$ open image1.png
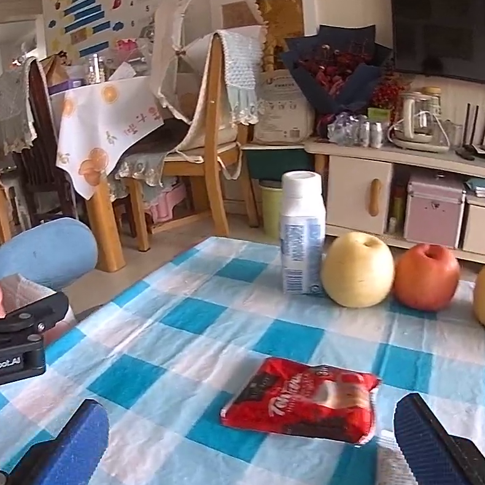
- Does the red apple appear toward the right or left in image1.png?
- right
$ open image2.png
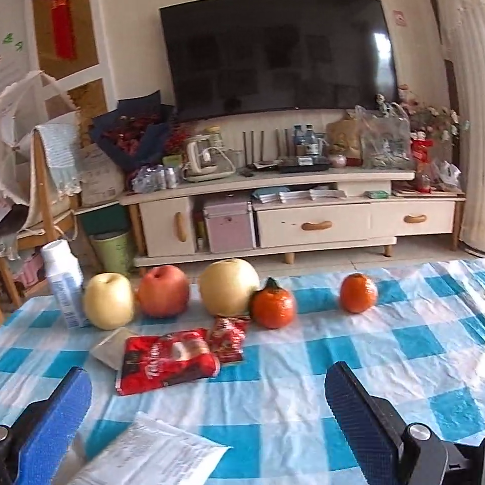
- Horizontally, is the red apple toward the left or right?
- left
